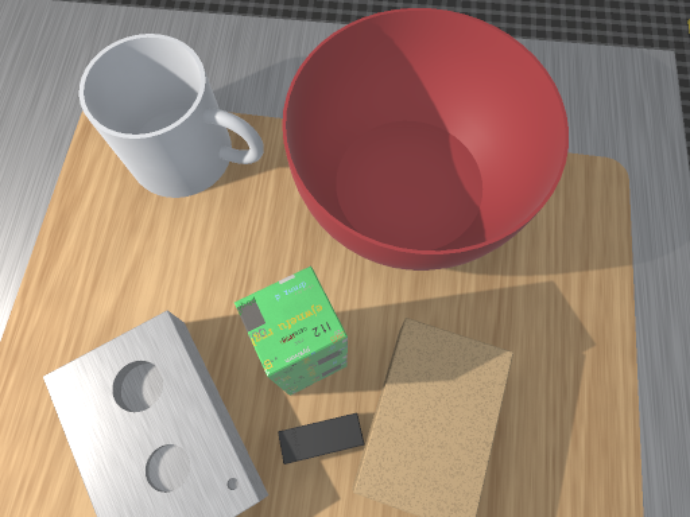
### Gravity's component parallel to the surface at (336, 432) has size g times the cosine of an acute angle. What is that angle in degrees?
90

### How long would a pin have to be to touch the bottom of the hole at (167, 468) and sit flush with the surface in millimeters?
6

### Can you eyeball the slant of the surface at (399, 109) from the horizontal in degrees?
49

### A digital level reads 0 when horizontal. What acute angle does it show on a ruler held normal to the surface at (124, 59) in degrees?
0

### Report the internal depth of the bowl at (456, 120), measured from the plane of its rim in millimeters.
85

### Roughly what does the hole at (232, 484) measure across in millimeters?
7

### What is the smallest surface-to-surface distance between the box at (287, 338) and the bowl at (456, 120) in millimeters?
34

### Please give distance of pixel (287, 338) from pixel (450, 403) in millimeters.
119

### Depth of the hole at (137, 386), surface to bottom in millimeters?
13

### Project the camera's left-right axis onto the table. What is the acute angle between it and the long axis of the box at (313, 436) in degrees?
13

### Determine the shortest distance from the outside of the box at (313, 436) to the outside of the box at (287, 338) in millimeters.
21

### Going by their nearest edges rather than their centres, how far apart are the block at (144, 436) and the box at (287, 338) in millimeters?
41

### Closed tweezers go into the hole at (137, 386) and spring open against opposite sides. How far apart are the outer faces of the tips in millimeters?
31

